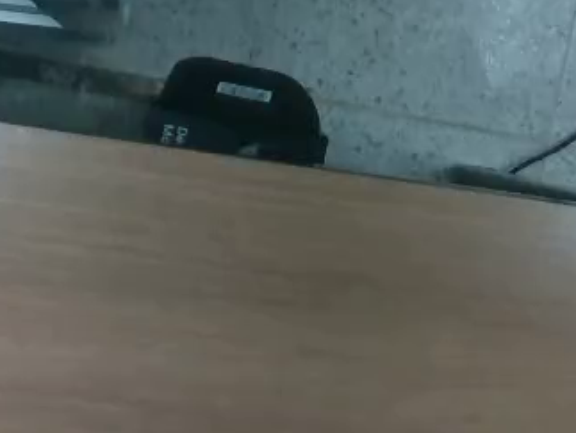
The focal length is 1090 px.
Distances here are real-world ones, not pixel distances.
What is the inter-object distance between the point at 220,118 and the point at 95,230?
327mm

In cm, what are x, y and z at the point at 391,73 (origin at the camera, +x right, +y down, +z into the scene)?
(12.2, -16.8, 128.3)

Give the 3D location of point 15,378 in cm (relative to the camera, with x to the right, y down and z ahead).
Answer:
(-14.3, 8.5, 56.9)

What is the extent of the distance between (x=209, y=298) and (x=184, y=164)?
0.073 metres

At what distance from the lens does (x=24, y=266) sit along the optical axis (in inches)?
22.18

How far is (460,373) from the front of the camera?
23.85 inches

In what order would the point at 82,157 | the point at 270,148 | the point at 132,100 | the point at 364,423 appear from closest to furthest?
the point at 82,157, the point at 364,423, the point at 270,148, the point at 132,100

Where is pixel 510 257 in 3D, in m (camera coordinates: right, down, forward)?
(0.121, 0.022, 0.602)

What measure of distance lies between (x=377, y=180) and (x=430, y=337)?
91 millimetres

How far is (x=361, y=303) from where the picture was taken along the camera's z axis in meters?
0.593

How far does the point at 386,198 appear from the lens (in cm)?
58.7

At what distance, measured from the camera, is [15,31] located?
120.7 cm

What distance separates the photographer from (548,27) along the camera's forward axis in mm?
1312

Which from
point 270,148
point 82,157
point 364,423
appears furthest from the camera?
point 270,148

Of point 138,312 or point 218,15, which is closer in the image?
point 138,312

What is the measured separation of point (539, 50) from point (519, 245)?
0.763m

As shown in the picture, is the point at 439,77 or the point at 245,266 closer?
the point at 245,266

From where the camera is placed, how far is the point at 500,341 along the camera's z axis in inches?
23.89

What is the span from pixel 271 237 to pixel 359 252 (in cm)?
4.8

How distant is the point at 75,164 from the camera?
0.561 m

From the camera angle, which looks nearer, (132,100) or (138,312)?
(138,312)

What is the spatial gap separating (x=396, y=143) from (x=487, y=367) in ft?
2.314

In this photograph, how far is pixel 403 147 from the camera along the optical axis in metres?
1.294
